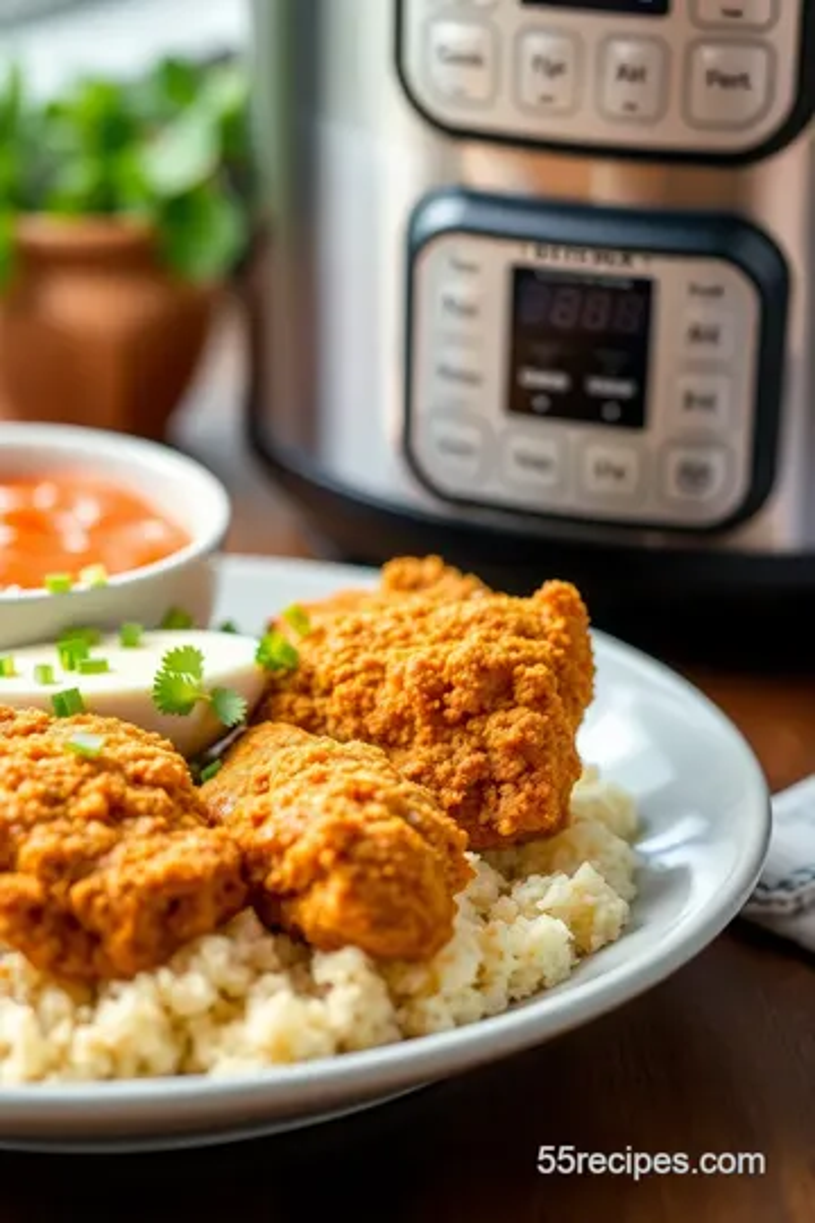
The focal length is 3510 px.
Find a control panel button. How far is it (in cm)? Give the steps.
Location: (730, 84)
Opposite edges: (696, 123), (759, 48)
Size in the image = √((759 − 696)² + (123 − 48)²) = 98 px
Actual size ≈ 3.1 cm
Distance = focal length × actual size ÷ size in the image = 3510 × 3.1 ÷ 98 = 111.0 cm
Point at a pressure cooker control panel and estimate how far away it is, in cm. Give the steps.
Location: (592, 361)
Opposite edges: (410, 320), (777, 402)
Size in the image = √((777 − 410)² + (402 − 320)²) = 376 px
Actual size ≈ 12.5 cm
Distance = focal length × actual size ÷ size in the image = 3510 × 12.5 ÷ 376 = 116.7 cm
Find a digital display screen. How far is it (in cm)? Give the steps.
Location: (580, 347)
Opposite edges: (555, 272), (605, 424)
Size in the image = √((605 − 555)² + (424 − 272)²) = 160 px
Actual size ≈ 5.3 cm
Distance = focal length × actual size ÷ size in the image = 3510 × 5.3 ÷ 160 = 116.3 cm
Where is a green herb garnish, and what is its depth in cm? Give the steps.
Location: (193, 689)
Opposite edges: (159, 669), (243, 719)
Size in the image = √((243 − 159)² + (719 − 669)²) = 98 px
Actual size ≈ 2.8 cm
Distance = focal length × actual size ÷ size in the image = 3510 × 2.8 ÷ 98 = 100.3 cm
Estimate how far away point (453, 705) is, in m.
0.98
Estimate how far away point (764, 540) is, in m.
1.18
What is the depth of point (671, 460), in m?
1.17
